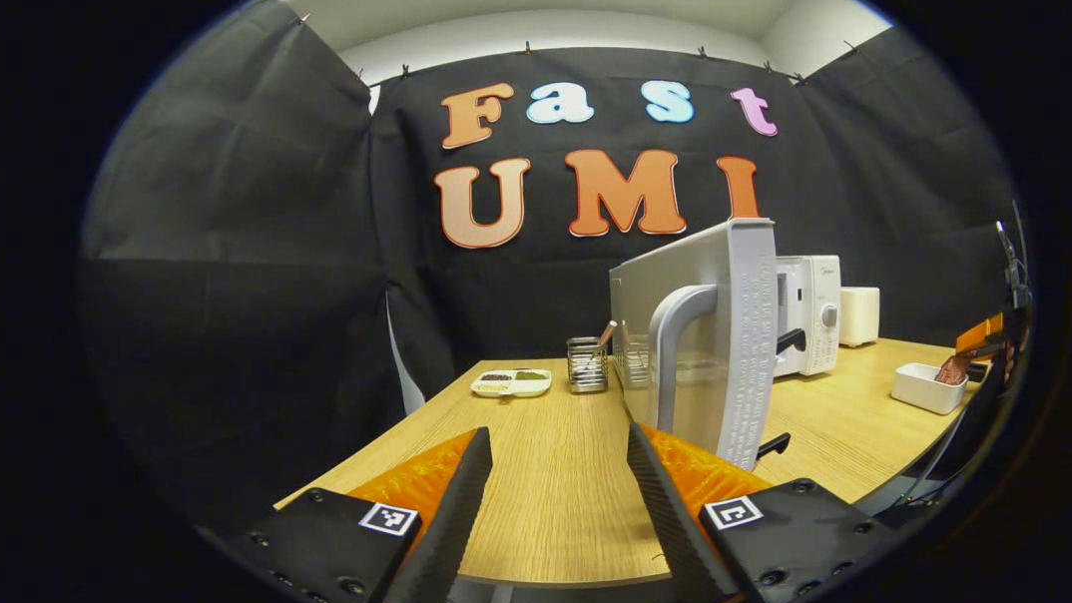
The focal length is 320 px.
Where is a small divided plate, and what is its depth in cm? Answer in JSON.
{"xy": [511, 382], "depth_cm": 62.8}
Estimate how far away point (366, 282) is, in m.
0.888
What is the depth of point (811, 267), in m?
0.418
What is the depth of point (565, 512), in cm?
21.8
